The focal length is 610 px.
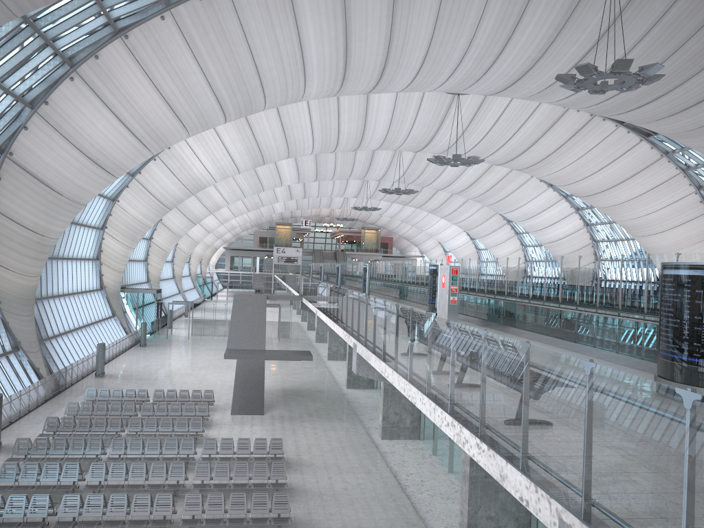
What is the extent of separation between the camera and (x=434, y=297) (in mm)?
20163

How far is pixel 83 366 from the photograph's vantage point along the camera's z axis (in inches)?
1327

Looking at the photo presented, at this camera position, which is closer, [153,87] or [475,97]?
[153,87]

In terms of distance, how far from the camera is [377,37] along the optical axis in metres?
27.4

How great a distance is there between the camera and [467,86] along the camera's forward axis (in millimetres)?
33764

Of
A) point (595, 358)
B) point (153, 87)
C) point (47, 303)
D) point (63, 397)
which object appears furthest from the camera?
point (47, 303)

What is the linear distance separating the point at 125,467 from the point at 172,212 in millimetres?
47763

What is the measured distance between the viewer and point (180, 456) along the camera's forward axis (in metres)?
20.5

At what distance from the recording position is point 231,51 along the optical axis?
84.9ft

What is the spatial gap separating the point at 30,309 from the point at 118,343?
12784mm

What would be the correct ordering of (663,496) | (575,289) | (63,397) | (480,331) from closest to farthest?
(663,496), (480,331), (575,289), (63,397)

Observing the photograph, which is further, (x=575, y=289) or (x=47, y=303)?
(x=47, y=303)

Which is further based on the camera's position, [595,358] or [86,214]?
[86,214]

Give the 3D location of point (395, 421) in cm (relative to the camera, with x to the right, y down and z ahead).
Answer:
(172, 619, 2403)

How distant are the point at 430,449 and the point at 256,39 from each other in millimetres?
18110

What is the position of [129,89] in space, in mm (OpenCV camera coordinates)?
(-9306, -7321, 25511)

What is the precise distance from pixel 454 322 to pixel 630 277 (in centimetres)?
893

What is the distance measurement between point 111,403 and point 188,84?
14.1m

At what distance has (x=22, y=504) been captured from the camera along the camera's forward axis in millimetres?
14657

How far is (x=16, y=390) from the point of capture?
87.5 ft

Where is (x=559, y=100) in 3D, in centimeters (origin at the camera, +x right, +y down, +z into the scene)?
(1206, -954, 3547)

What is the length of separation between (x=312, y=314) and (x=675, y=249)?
34482 mm

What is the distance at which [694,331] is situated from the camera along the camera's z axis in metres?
8.01
